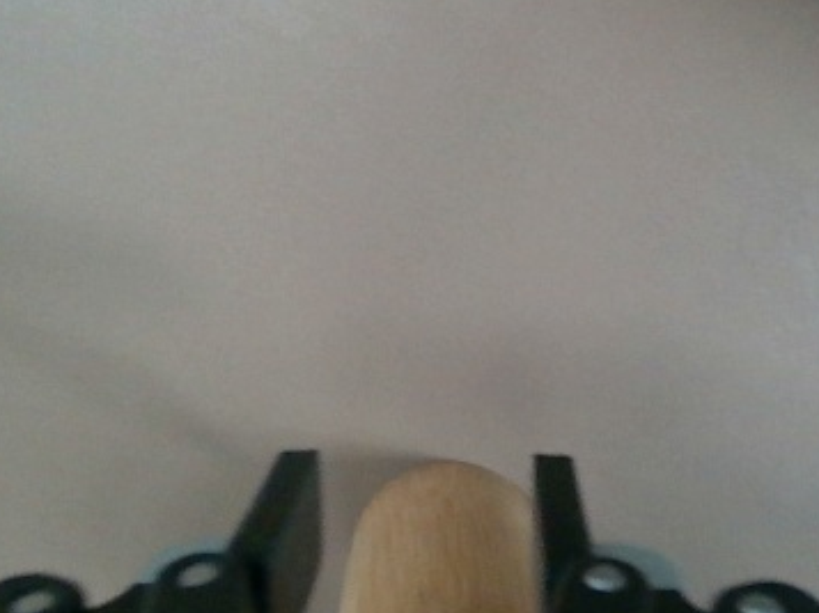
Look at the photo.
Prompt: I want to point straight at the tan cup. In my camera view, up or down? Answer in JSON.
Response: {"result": "down"}

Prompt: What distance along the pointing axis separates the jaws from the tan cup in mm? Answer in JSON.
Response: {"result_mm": 118}

